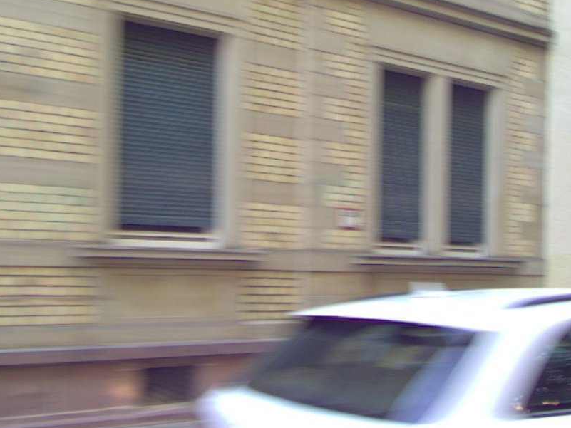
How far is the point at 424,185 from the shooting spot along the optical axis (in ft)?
26.1

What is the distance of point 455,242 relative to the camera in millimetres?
8356

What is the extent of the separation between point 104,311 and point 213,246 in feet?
3.71

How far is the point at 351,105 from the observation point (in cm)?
731

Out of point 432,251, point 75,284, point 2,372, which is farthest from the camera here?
point 432,251

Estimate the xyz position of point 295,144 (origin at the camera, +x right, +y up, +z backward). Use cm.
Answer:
(9, 65, -700)

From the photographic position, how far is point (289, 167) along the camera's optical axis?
6.98 metres

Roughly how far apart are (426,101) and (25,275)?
4.74 m

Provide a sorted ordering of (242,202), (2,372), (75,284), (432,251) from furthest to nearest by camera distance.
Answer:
(432,251), (242,202), (75,284), (2,372)

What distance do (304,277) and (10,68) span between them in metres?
3.23

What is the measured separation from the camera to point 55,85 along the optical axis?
19.0 feet

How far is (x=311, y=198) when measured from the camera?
696 cm

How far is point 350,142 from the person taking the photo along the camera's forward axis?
7287mm

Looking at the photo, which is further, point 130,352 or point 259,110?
point 259,110

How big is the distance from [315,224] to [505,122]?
9.71 ft

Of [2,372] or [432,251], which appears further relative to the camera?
[432,251]

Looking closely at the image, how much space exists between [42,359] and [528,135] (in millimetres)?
6284

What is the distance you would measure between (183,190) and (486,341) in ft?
14.4

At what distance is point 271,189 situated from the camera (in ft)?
22.4

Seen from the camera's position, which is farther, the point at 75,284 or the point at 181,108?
the point at 181,108

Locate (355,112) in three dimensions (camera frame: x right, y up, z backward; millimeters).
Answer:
(710, 993, -7341)

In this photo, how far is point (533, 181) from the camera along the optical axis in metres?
8.83

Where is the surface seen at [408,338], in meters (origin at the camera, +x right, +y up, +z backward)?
(0.47, -0.46, -2.69)
